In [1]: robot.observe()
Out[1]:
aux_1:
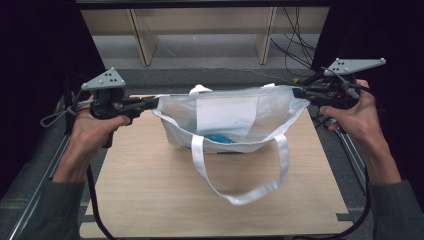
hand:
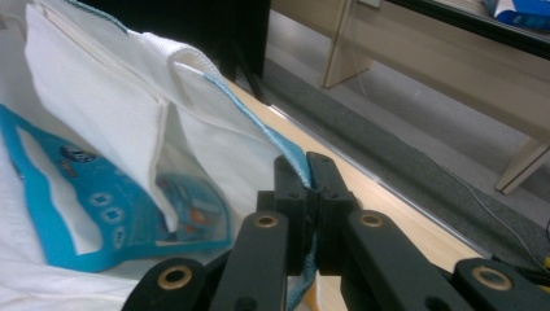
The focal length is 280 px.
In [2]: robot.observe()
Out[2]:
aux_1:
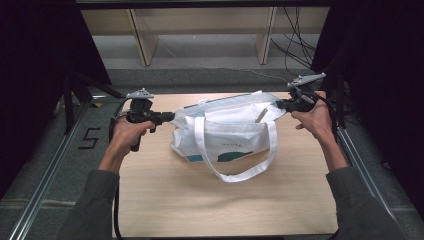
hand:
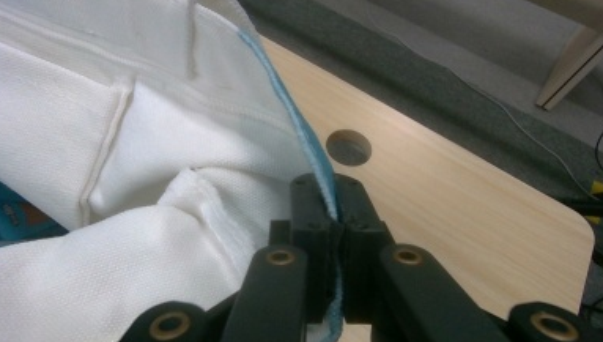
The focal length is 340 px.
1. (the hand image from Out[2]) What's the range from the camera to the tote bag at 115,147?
Maybe 18 cm.
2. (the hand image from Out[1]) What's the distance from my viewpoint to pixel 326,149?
Estimated at 59 cm.
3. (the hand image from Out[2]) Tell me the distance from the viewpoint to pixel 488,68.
The depth is 161 cm.
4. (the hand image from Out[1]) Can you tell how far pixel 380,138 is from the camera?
Pixel 380,138 sits about 174 cm away.
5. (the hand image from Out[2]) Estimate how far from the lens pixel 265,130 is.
Somewhere near 15 cm.
